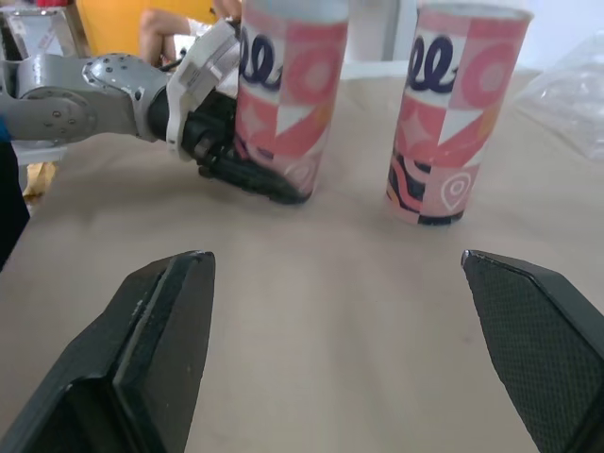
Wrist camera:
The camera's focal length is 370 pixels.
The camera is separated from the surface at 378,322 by 20.8 cm.
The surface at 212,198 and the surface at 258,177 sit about 4.8 cm from each other.
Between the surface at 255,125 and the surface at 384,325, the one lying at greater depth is the surface at 255,125.
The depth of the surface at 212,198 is 31.0 cm.
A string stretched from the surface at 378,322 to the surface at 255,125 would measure 16.0 cm.
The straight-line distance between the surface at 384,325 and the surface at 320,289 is 4.5 cm.
